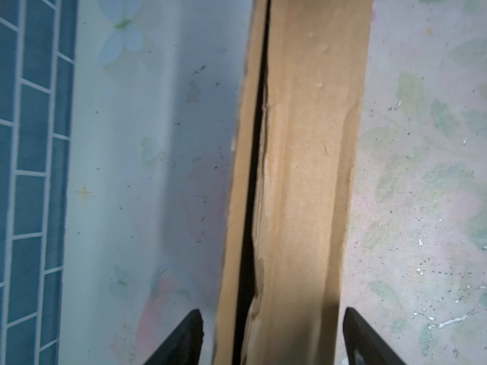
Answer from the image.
Is the cardboard at pixel (318,31) sitting left or right of the fingertips?
Answer: right
Does the TCP fall short of the cardboard at pixel (318,31) after 10 cm along its heading? Yes or no?
Answer: No
